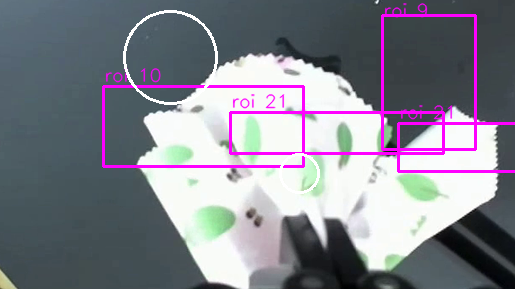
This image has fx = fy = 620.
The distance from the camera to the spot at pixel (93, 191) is 63.1 cm.
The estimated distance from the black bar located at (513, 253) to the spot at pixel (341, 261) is 20.9 cm.
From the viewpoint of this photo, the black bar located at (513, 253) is 31.9 cm away.
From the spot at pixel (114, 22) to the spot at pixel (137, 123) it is 9.9 cm.
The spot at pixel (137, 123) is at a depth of 57.7 cm.
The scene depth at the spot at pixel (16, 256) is 70.1 cm.
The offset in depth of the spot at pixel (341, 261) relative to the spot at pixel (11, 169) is -48.9 cm.
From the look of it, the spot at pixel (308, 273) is 13.1 cm from the camera.
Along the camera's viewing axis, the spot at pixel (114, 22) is 52.6 cm out.
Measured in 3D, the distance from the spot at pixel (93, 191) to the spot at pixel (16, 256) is 15.6 cm.
